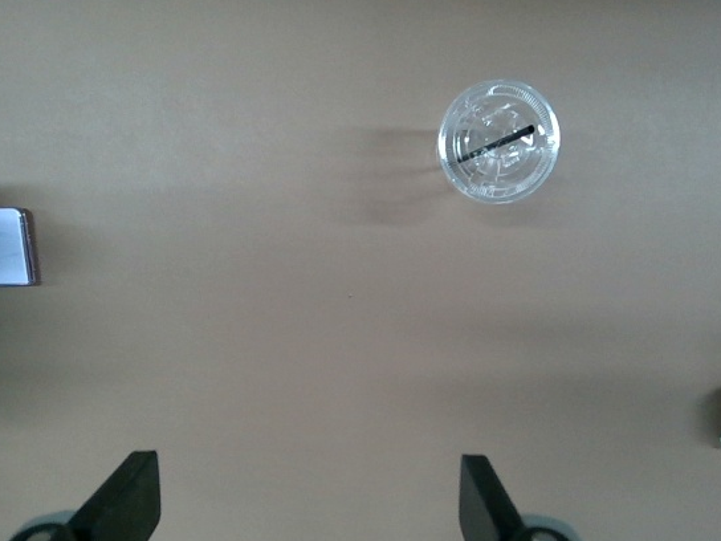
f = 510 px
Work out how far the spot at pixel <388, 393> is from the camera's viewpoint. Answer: 23 inches
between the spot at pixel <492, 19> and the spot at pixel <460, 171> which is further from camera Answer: the spot at pixel <492, 19>
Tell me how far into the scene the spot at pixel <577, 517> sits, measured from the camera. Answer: 24 inches
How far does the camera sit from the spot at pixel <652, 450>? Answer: 24 inches
